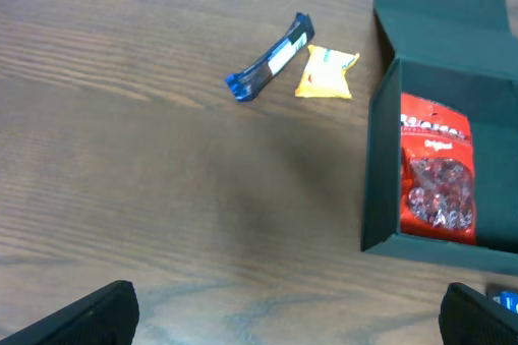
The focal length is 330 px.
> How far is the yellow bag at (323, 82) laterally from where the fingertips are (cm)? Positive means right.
4.0
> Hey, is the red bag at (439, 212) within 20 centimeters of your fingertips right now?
No
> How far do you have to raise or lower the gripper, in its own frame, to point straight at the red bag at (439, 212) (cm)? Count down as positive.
8.8
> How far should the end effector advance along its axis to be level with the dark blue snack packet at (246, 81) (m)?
0.299
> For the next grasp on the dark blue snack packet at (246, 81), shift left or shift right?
left
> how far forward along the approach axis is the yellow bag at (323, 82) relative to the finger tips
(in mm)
312
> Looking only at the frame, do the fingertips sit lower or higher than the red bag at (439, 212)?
Lower
